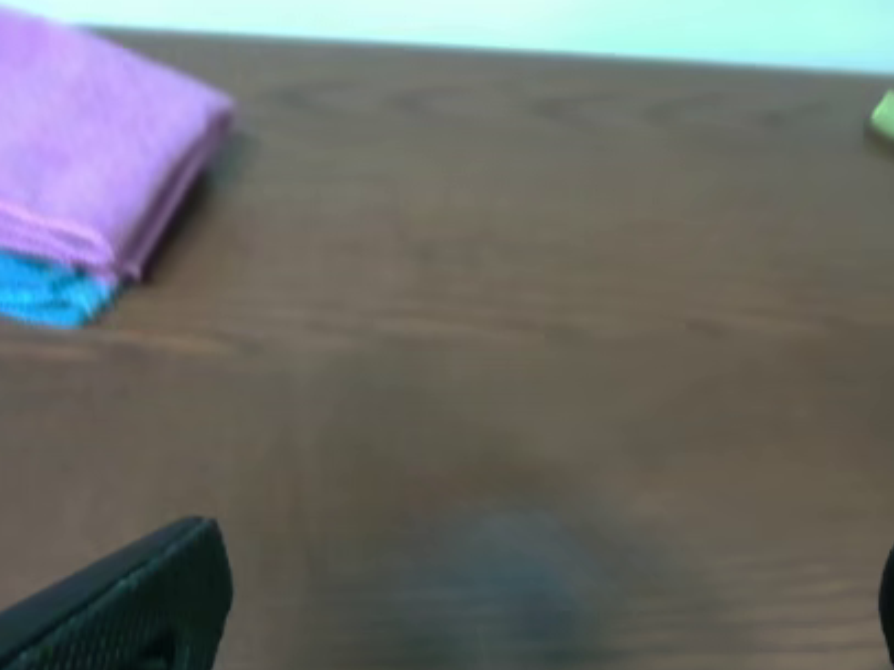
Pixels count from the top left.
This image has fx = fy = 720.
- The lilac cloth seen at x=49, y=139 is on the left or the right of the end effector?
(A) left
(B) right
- A
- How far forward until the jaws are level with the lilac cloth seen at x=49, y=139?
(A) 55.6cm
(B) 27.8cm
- B
